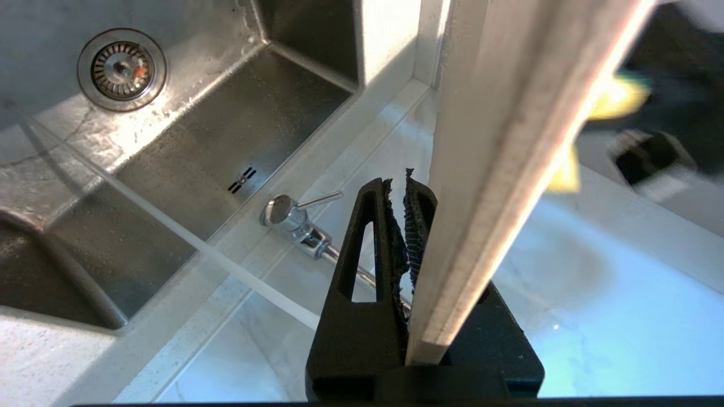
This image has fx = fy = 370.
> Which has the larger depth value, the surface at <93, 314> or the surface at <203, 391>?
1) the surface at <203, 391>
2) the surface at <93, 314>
1)
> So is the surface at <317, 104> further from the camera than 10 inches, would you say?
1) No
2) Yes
2)
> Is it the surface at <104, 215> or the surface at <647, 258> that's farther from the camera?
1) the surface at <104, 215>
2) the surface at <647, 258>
2)
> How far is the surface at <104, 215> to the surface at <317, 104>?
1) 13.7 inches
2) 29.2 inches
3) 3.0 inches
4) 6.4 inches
1)
